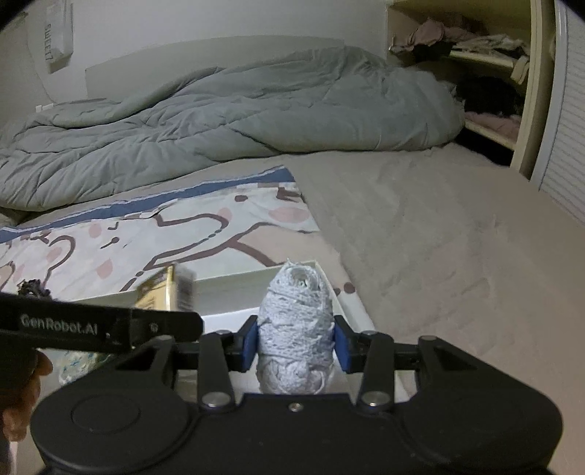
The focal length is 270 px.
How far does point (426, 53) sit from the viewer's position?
0.773 m

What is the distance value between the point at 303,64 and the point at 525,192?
33.15 inches

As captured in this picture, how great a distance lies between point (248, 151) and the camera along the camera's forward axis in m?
0.669

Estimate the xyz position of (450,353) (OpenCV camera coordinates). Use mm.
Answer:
(52, 34, 78)

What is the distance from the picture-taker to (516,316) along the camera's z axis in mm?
273

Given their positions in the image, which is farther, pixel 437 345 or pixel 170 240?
pixel 170 240

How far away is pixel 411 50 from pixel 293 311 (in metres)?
1.245

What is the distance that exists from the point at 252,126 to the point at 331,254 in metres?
0.488

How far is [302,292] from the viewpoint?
124mm

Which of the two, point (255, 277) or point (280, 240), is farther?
point (280, 240)

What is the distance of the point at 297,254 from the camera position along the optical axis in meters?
0.343

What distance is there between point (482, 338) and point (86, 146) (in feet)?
3.364

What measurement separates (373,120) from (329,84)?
0.250 metres

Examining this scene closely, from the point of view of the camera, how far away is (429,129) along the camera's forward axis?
72.8 cm

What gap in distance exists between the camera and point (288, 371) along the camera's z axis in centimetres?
10.8

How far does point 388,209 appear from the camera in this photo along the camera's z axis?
0.480 meters

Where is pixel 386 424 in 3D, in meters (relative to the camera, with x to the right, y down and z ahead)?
(0.019, 0.036, 0.048)

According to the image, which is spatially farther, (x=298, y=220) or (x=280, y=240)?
(x=298, y=220)

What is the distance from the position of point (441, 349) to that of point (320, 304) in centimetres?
5.8

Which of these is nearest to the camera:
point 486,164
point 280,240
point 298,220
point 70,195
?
point 280,240

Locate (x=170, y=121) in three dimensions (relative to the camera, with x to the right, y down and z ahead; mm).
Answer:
(-381, -395, 678)

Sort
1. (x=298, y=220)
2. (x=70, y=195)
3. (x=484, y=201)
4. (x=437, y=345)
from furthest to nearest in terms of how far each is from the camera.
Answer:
(x=70, y=195) → (x=484, y=201) → (x=298, y=220) → (x=437, y=345)

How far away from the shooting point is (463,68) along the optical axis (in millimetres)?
842
